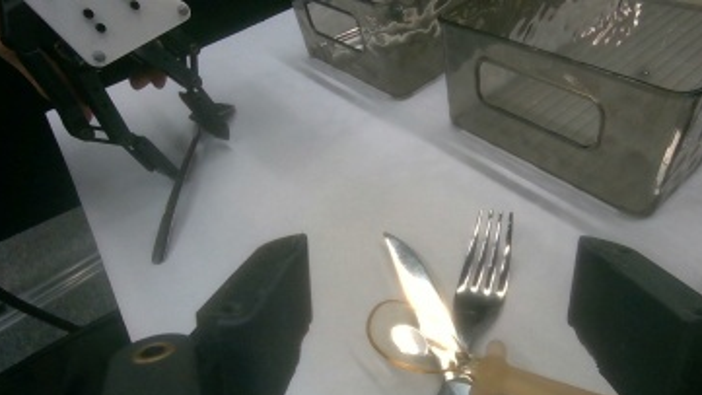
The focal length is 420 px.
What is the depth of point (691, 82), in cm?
29.4
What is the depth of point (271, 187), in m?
0.296
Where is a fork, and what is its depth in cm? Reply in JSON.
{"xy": [483, 273], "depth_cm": 21.9}
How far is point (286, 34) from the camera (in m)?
0.464
